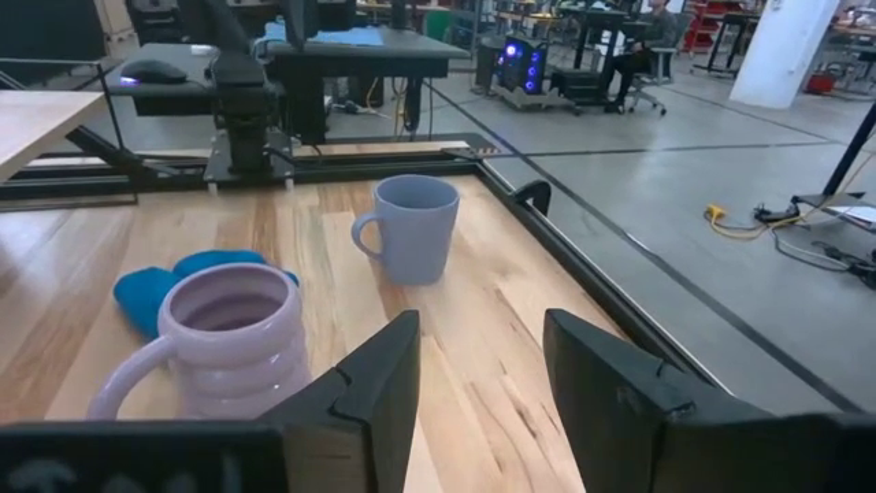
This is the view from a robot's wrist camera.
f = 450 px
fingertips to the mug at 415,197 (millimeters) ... 404
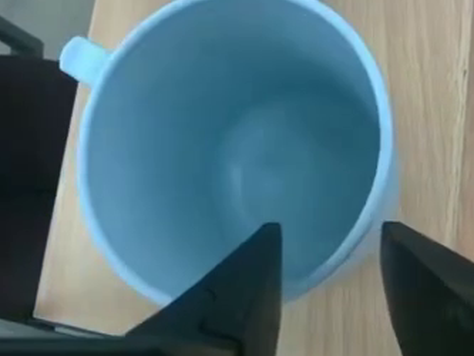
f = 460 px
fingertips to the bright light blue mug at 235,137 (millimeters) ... 82
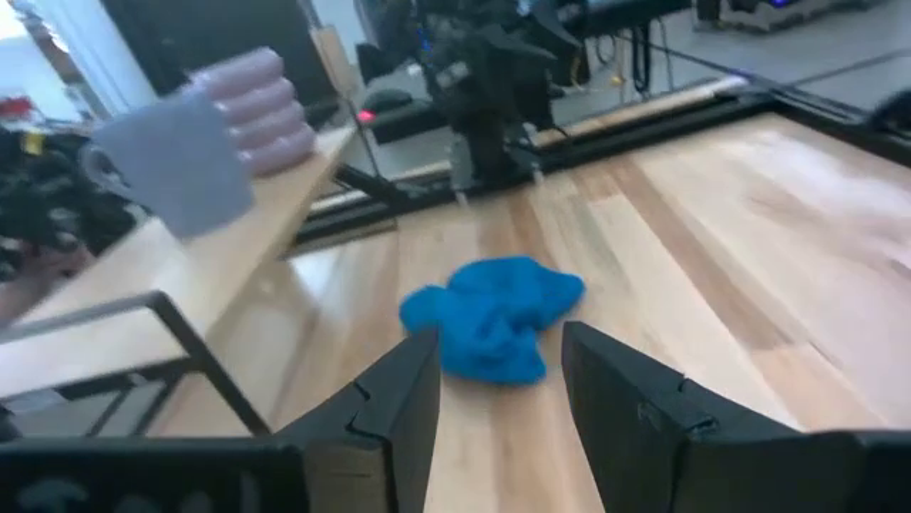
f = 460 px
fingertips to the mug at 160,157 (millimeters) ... 332
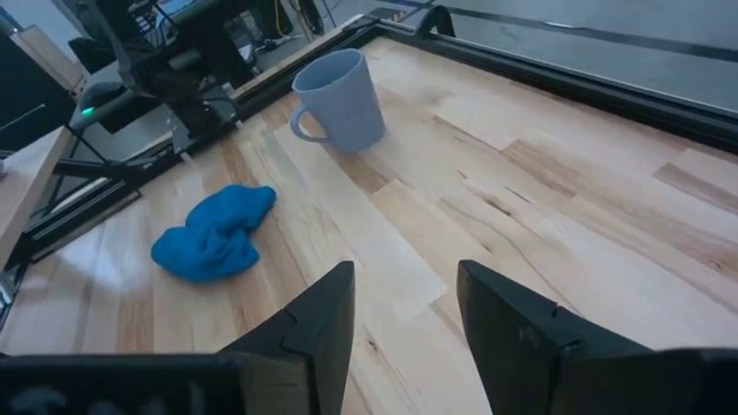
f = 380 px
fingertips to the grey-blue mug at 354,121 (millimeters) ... 349
